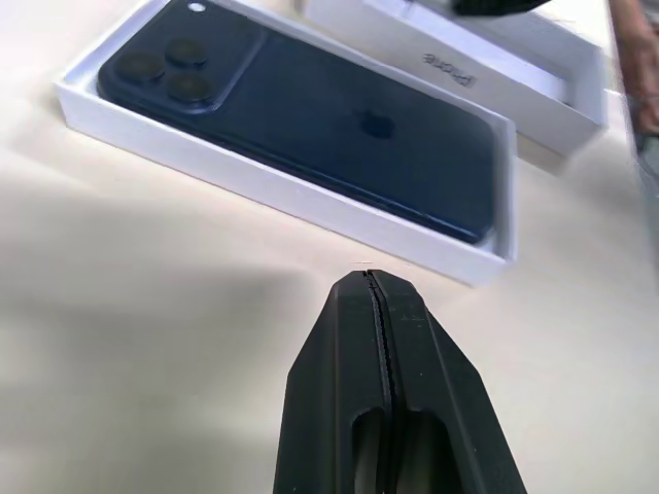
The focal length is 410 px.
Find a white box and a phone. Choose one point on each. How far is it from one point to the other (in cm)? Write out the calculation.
White box: pixel (93, 115), depth ≈ 13.2 cm
Phone: pixel (209, 72), depth ≈ 14.5 cm
Offset across the image ≈ 4.0 cm
Depth offset = 14.5 - 13.2 = 1.3 cm
Total distance = √(offset across the image² + depth offset²) = √(4.0² + 1.3²) = 4.2 cm
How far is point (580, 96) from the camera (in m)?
0.244
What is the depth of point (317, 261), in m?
0.141
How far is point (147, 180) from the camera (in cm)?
13.7
